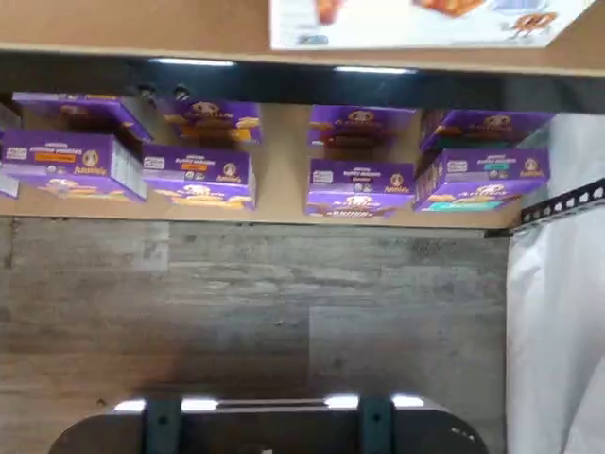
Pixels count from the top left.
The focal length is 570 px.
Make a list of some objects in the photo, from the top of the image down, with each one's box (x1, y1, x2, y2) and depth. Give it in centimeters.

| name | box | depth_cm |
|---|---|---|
| white cardboard box | [270, 0, 595, 50] | 26.2 |
| purple snack box | [12, 93, 153, 142] | 78.4 |
| purple snack box | [156, 99, 262, 144] | 83.5 |
| purple snack box | [308, 105, 415, 148] | 83.9 |
| purple snack box | [421, 110, 554, 151] | 84.1 |
| white plastic sheet | [507, 115, 605, 454] | 95.1 |
| purple snack box | [2, 129, 147, 201] | 73.2 |
| purple snack box | [143, 145, 255, 210] | 73.8 |
| purple snack box | [414, 148, 549, 212] | 75.2 |
| purple snack box | [306, 159, 414, 218] | 74.2 |

